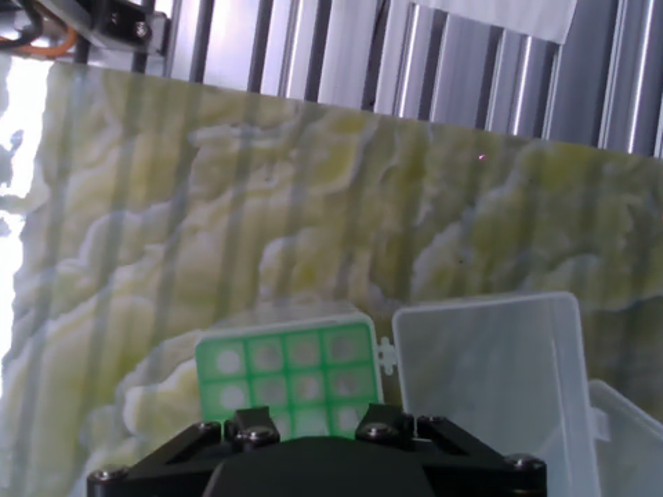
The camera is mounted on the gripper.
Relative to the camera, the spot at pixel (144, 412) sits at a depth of 42.5 cm.
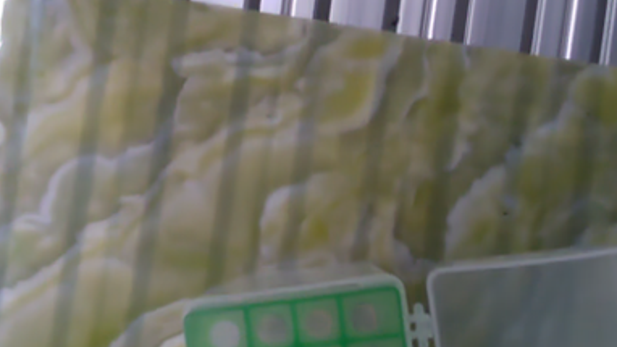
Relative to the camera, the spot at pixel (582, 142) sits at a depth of 40.8 cm.
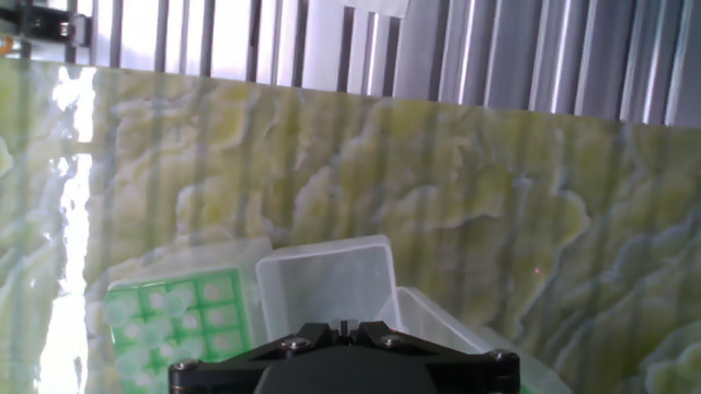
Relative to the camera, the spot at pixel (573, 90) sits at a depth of 42.9 cm.
